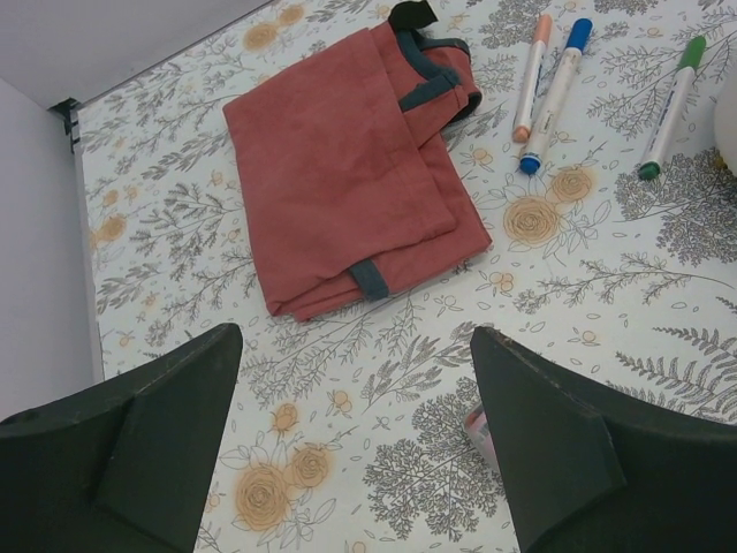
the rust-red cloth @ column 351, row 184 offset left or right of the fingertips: Left by 0.006 metres.
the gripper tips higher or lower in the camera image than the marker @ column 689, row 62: Lower.
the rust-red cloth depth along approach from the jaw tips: 0.205 metres.
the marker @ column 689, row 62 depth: 0.332 metres.
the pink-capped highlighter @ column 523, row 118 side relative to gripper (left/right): Right.
